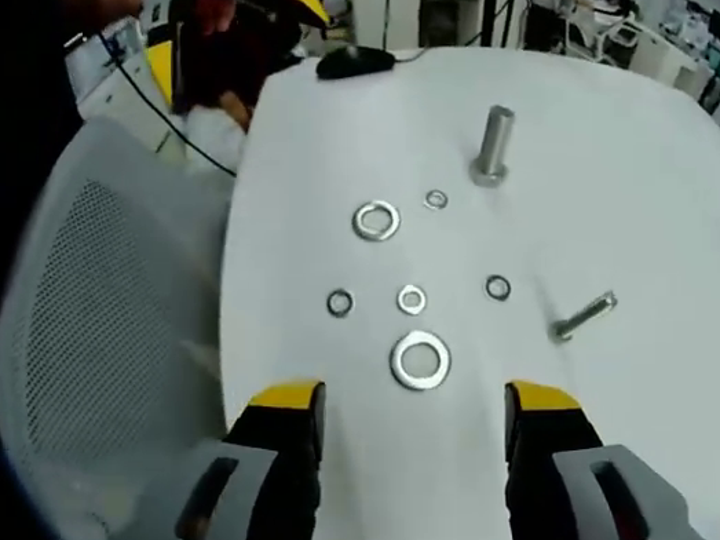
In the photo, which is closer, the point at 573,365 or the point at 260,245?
the point at 573,365

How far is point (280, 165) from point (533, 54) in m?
0.49

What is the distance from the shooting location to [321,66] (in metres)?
0.33

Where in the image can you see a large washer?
(421, 360)

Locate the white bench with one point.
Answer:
(682, 197)

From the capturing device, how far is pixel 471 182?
0.726 feet

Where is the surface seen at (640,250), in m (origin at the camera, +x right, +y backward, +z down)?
(0.240, -0.165, -0.015)

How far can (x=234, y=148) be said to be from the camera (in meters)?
0.76

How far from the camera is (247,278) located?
0.691 ft

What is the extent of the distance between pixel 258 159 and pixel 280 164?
3.3 centimetres

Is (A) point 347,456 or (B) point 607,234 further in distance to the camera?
(B) point 607,234

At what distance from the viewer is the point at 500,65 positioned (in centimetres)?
32.7

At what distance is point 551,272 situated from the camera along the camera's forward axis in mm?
174

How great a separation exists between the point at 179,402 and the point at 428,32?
2.48 meters

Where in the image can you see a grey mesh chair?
(88,306)

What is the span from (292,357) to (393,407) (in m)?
0.07

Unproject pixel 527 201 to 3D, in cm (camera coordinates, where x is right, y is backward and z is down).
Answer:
(13.5, -20.4, -5.5)

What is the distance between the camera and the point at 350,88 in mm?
323

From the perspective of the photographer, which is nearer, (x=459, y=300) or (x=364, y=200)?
(x=459, y=300)

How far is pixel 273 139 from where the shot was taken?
0.29 meters
